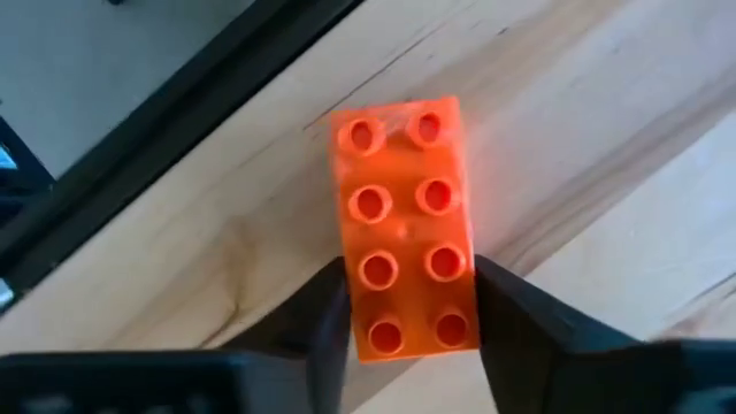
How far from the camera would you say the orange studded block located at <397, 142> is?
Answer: Maybe 9.2 centimeters.
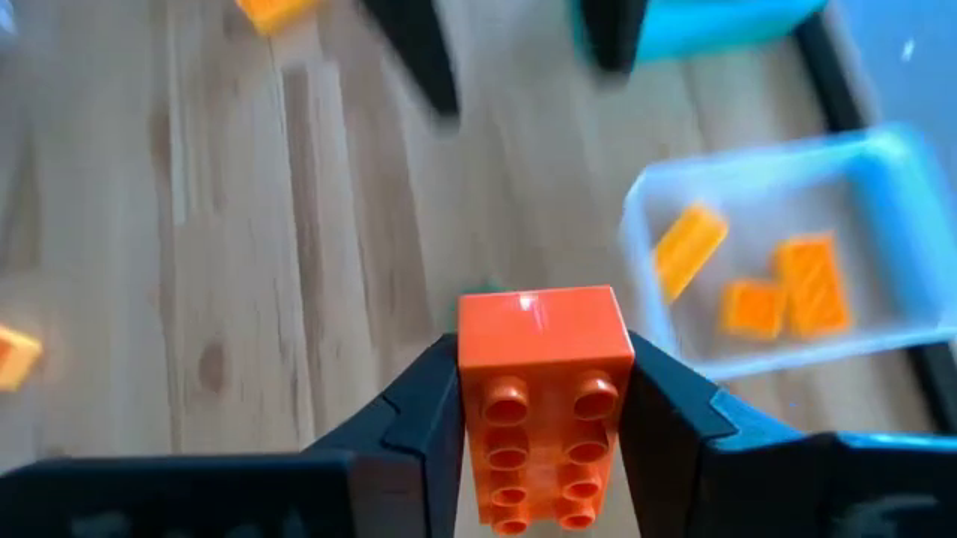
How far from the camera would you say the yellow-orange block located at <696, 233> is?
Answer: Maybe 32.9 centimeters.
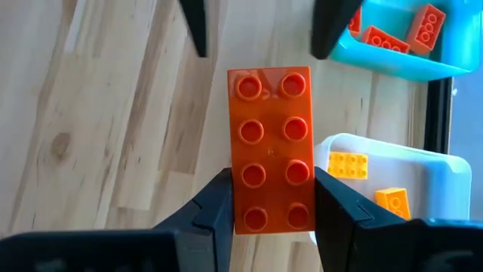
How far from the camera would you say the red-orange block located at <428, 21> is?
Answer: Maybe 35.3 centimeters.
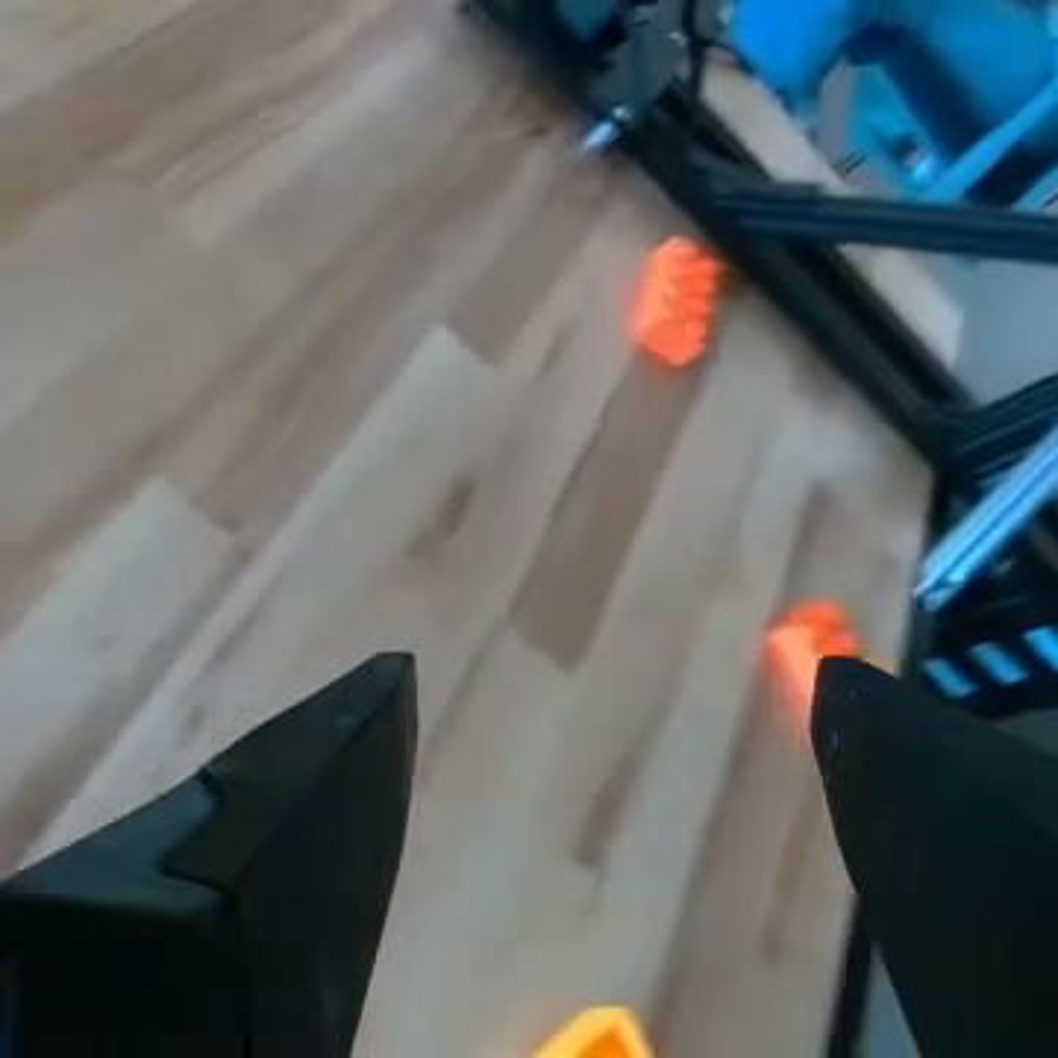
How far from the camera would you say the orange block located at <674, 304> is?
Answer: Maybe 49.1 centimeters.
